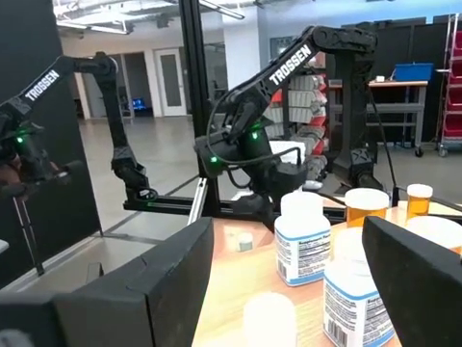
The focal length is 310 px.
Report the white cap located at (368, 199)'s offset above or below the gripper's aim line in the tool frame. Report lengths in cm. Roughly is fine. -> down by 8 centimetres
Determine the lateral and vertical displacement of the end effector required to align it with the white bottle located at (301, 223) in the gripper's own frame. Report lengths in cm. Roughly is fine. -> right by 3 centimetres; down by 8 centimetres
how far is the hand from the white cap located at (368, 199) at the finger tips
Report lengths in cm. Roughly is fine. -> 24 centimetres
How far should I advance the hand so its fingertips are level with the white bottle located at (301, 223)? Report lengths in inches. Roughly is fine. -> 6 inches
